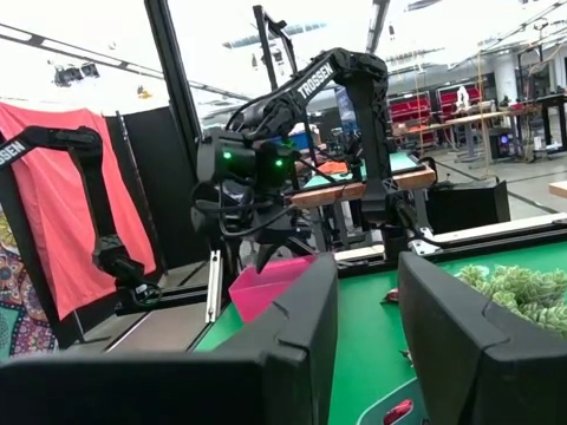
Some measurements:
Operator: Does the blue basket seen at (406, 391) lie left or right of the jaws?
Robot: right
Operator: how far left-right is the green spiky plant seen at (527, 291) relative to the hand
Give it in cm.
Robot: right by 15.0
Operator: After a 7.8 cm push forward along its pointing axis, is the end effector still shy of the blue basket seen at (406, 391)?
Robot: yep
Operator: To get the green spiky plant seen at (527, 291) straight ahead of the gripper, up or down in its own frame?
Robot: down
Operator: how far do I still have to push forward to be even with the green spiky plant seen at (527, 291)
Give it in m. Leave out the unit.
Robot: 0.170
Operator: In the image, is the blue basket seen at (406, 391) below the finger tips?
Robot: yep
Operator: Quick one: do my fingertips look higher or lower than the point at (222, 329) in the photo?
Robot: higher
